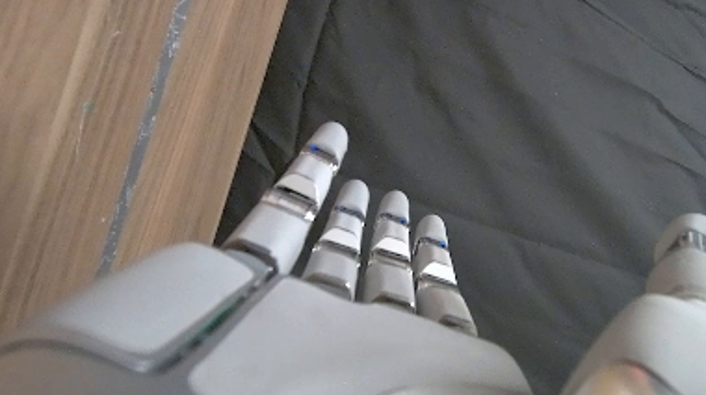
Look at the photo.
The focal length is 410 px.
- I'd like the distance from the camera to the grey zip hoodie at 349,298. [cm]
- I don't see the grey zip hoodie anywhere in the frame.
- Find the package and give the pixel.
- I can't find the package in this picture.
